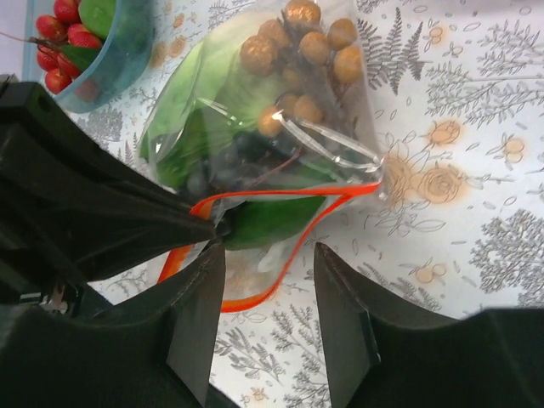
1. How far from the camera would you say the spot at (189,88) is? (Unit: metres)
The spot at (189,88) sits about 0.231 metres away.
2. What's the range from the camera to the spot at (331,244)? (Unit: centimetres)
The camera is 28.4 centimetres from the spot at (331,244).
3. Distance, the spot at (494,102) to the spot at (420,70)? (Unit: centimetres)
Somewhere around 6.0 centimetres.
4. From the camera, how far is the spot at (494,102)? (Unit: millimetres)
Approximately 232 millimetres.
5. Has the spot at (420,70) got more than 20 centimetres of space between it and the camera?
Yes.
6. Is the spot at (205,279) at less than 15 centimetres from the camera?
Yes.
